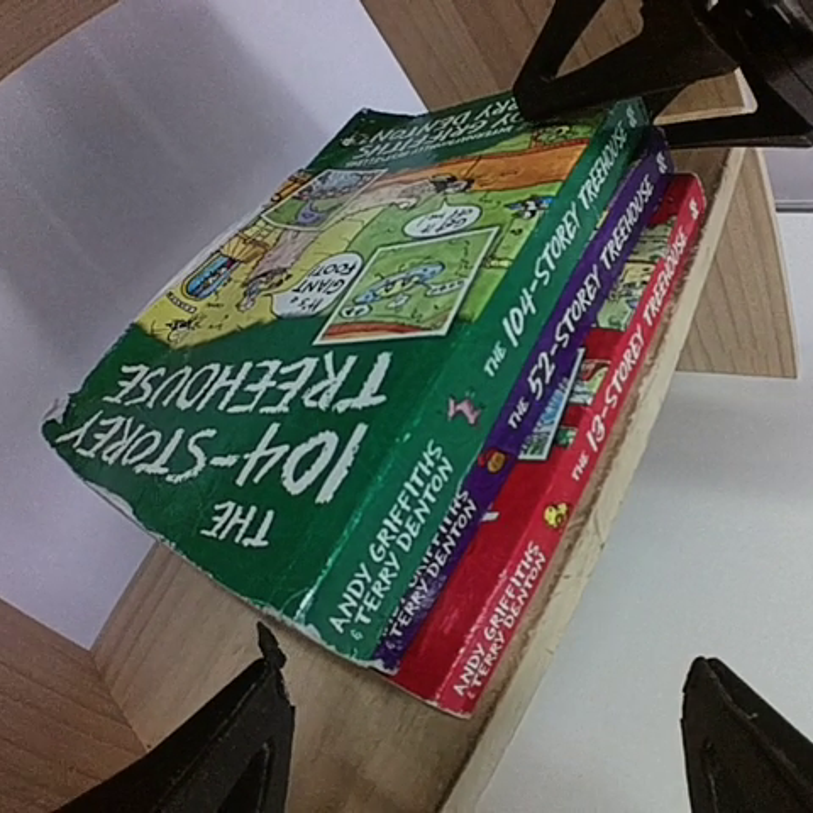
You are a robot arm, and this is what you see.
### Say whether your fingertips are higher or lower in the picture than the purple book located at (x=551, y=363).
lower

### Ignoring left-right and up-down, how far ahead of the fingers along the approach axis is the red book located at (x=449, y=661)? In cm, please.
1.8

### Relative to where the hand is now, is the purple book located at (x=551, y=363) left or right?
right

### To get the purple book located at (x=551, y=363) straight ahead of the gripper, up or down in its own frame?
up

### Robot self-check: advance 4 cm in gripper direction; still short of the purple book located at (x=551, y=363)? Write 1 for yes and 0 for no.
1

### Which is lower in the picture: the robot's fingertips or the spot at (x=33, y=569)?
the robot's fingertips

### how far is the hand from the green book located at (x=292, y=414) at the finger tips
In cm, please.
6.9

